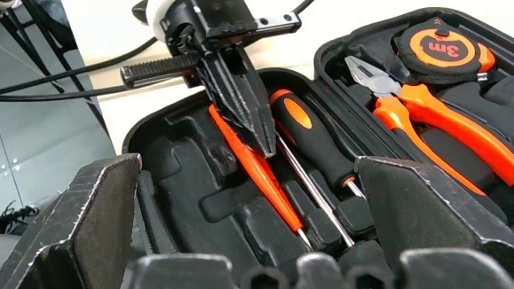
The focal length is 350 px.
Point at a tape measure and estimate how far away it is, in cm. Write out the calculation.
Location: (441, 57)
Edge pixels: (403, 33), (478, 79)
Span in the image = √((478 − 403)² + (79 − 33)²) = 88 px
Physical span ≈ 6.3 cm
Depth = focal length × physical span ÷ span in the image = 350 × 6.3 ÷ 88 = 25.1 cm
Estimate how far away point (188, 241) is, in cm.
21.0
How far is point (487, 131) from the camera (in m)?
0.214
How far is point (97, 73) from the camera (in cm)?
34.1
